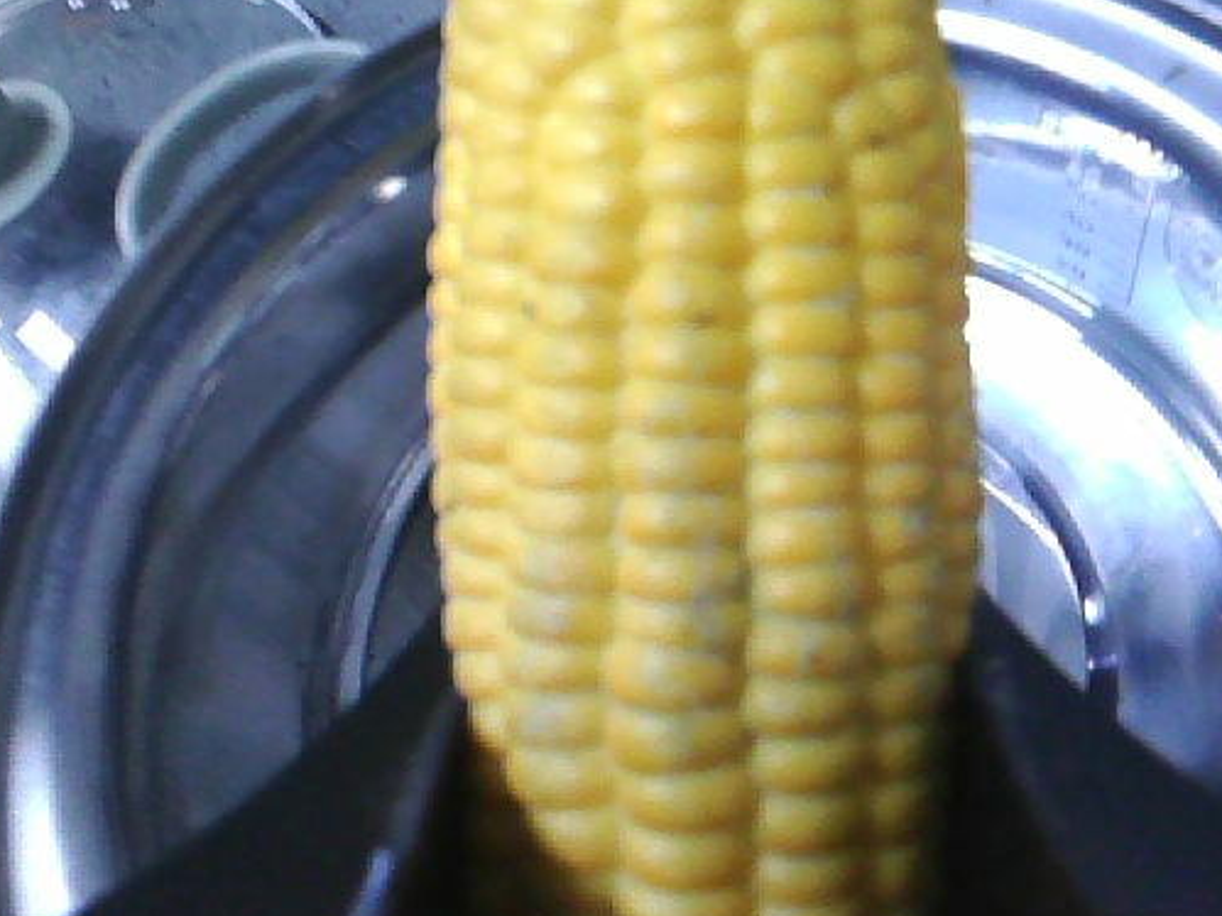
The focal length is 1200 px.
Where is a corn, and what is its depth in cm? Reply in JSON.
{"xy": [704, 390], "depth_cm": 8.2}
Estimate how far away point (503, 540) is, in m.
0.085
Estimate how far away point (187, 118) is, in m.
0.257
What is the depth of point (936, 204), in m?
0.088
